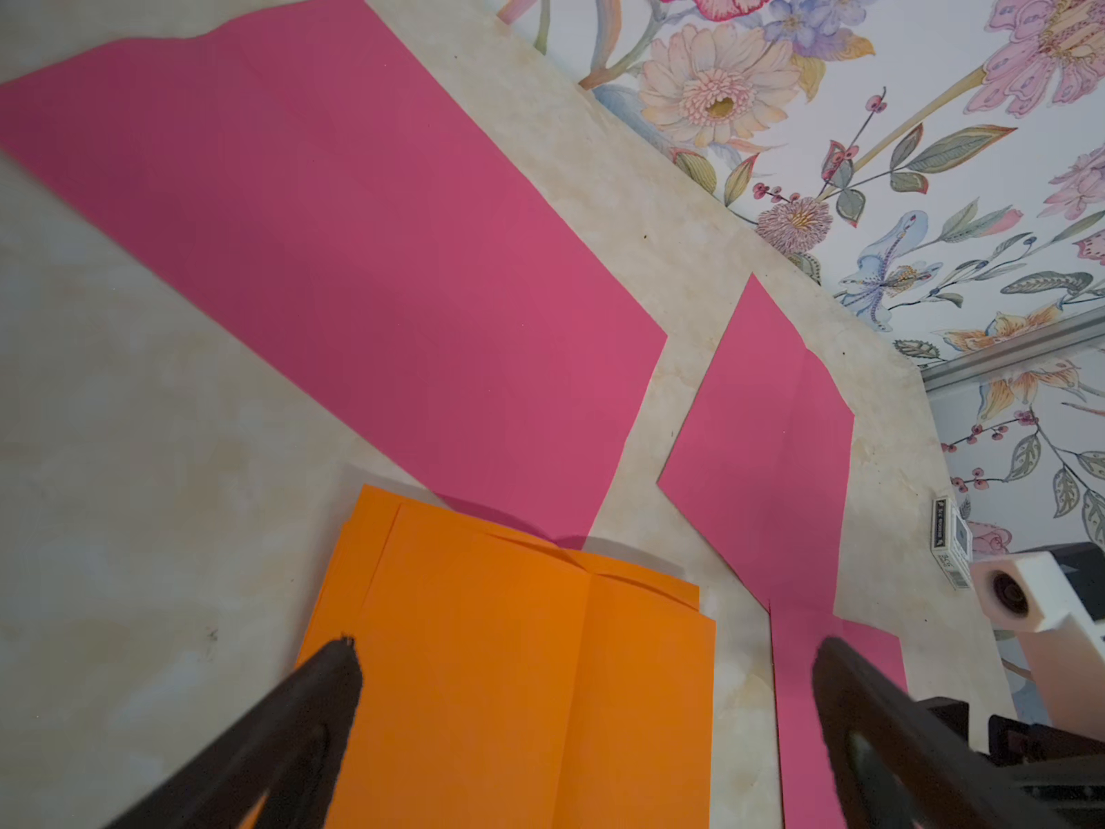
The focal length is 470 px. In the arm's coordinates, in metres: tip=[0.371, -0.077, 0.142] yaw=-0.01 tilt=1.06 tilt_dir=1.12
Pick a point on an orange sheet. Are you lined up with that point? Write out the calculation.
Orange sheet: pixel (536, 715)
Spot straight below the gripper: (398, 653)
Error right in the picture ≈ 0.064 m
Error up in the picture ≈ -0.025 m
Picture right, in the arm's axes = (cos(yaw), sin(yaw)) = (cos(-0.01), sin(-0.01)) = (1.000, -0.010)
Picture up, in the arm's axes = (-sin(yaw), cos(yaw)) = (0.010, 1.000)
Move = error right × picture right + error up × picture up = 0.064 × (1.000, -0.010) + (-0.025) × (0.010, 1.000) = (0.064, -0.026) m
Target = tip + move = (0.371, -0.077) + (0.064, -0.026) = (0.435, -0.103) m
Length of the move = √(0.064² + (-0.026)²) = 0.069 m
Lined up (within 0.02 m)? 0.069 ≥ 0.02, so no
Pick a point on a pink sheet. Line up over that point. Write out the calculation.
Pink sheet: pixel (268, 153)
Spot straight below the gripper: (398, 653)
Error right in the picture ≈ -0.094 m
Error up in the picture ≈ 0.204 m
Picture right, in the arm's axes = (cos(yaw), sin(yaw)) = (cos(-0.01), sin(-0.01)) = (1.000, -0.010)
Picture up, in the arm's axes = (-sin(yaw), cos(yaw)) = (0.010, 1.000)
Move = error right × picture right + error up × picture up = -0.094 × (1.000, -0.010) + 0.204 × (0.010, 1.000) = (-0.092, 0.205) m
Target = tip + move = (0.371, -0.077) + (-0.092, 0.205) = (0.279, 0.128) m
Length of the move = √((-0.092)² + 0.205²) = 0.225 m
Lined up already (within 0.02 m)? 0.225 ≥ 0.02, so no
